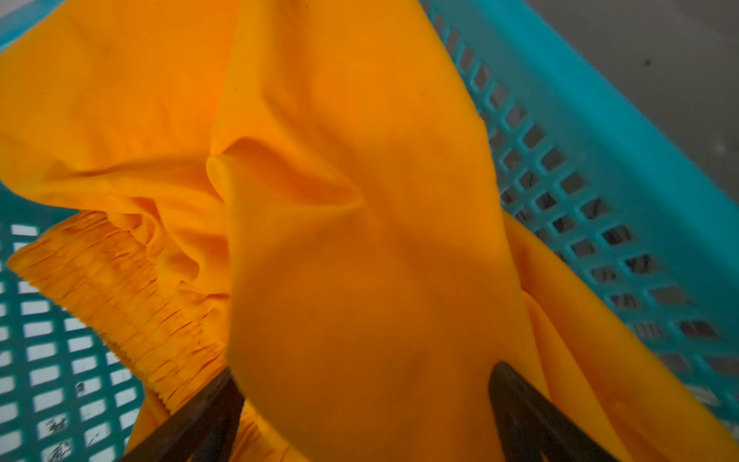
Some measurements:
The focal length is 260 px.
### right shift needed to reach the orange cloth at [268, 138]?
no

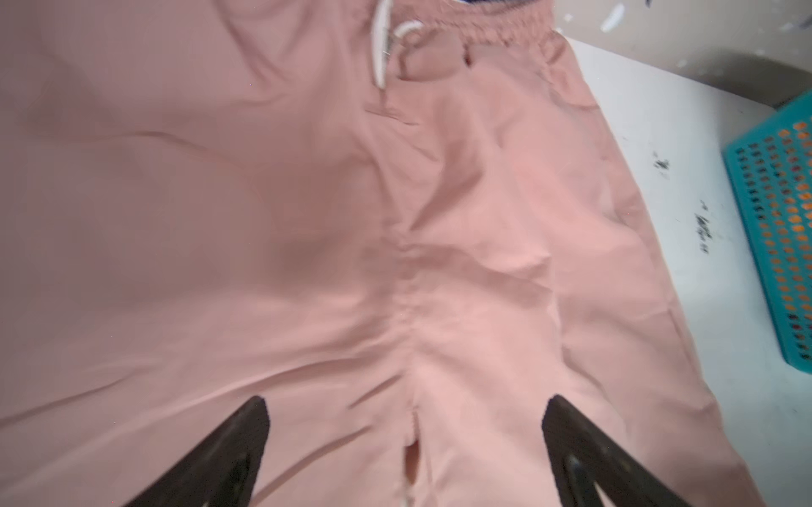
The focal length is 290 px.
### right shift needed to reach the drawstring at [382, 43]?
no

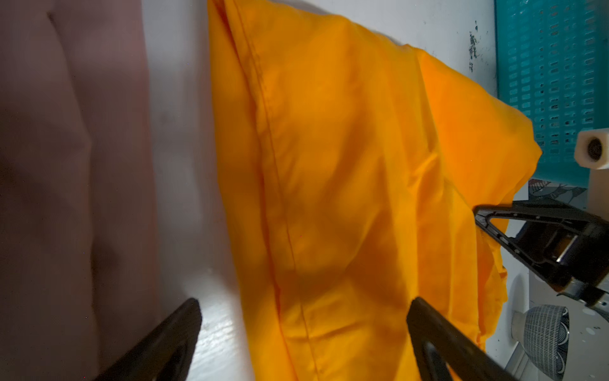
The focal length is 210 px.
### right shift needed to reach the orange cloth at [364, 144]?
yes

